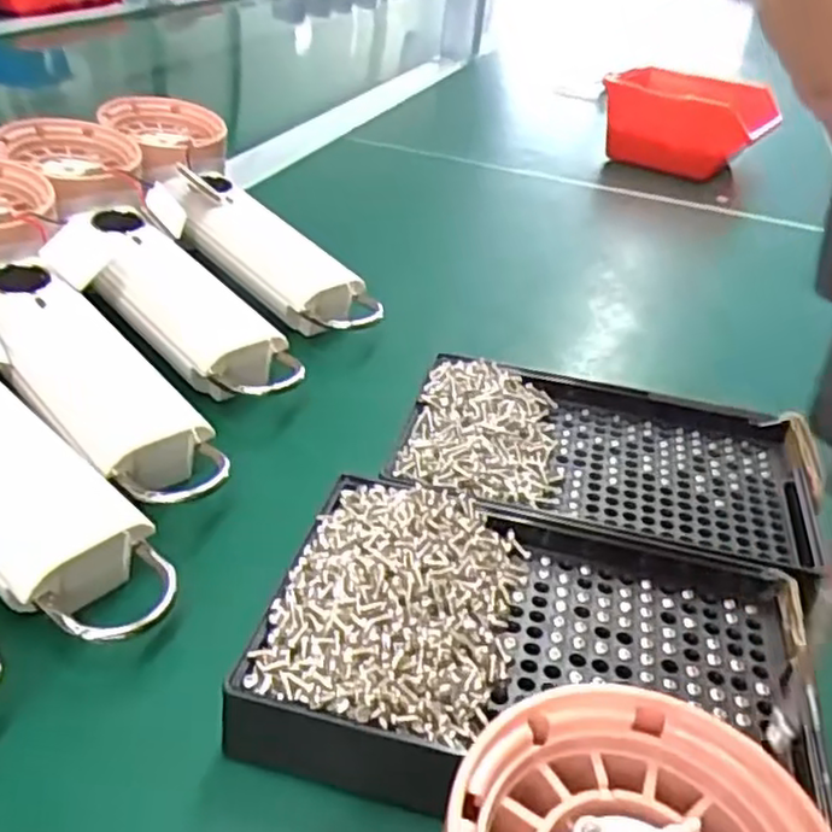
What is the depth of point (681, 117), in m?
0.657
